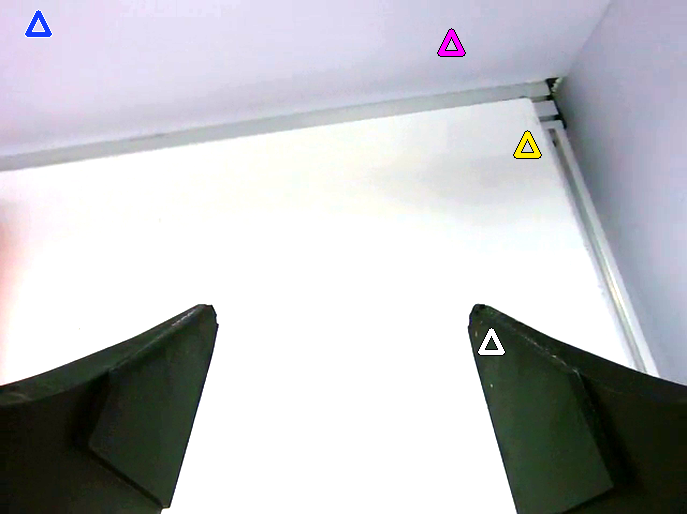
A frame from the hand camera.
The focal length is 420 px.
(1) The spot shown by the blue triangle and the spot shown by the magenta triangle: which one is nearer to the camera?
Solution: the spot shown by the blue triangle
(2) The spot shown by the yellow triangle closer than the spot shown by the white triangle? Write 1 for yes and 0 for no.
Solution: 0
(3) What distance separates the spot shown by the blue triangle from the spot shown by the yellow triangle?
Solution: about 0.486 m
